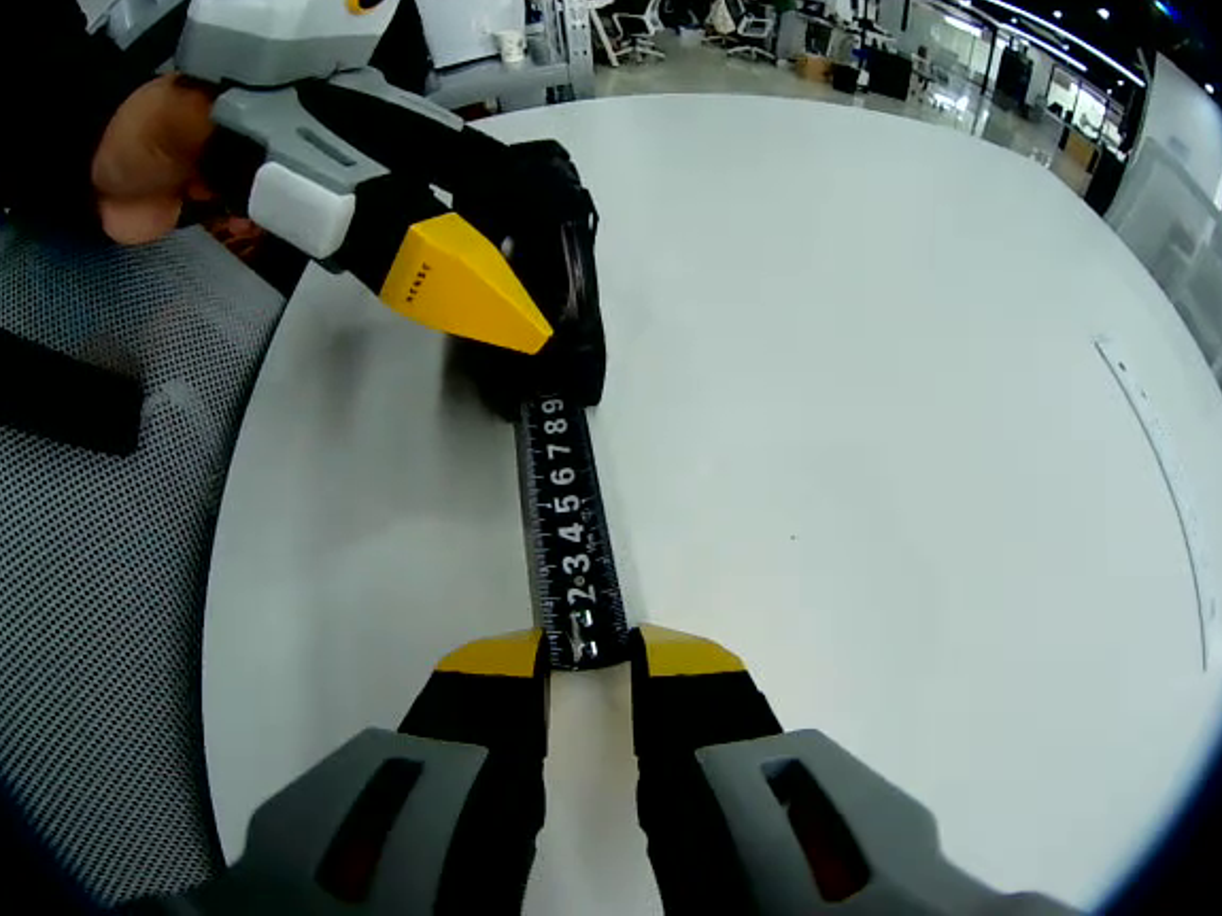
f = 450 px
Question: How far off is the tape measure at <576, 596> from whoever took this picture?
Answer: 0.120m.

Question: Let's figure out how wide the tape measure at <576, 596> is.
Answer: 0.024m.

